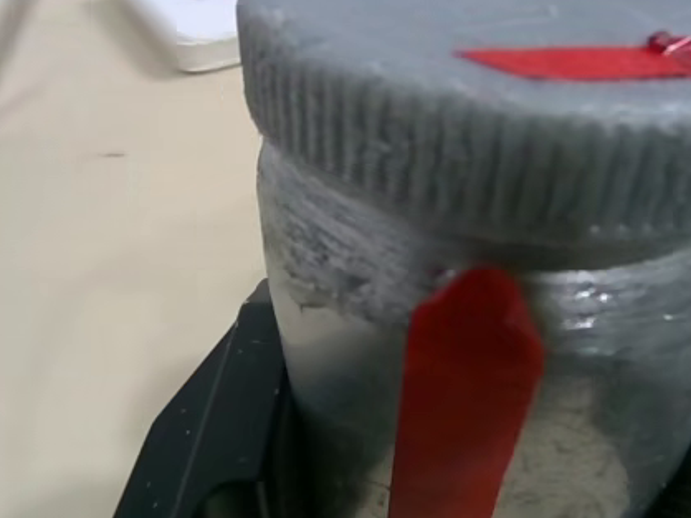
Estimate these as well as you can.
What's the camera's distance to the spot at (648, 474), in inches? A rough figure will do.
=> 2 inches.
From this vantage point, how far off is the jar at (543, 394), in inches? A rough figure will do. Not visible? Then just say "unknown".
=> 2 inches.
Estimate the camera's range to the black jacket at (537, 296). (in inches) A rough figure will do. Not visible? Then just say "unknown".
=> unknown
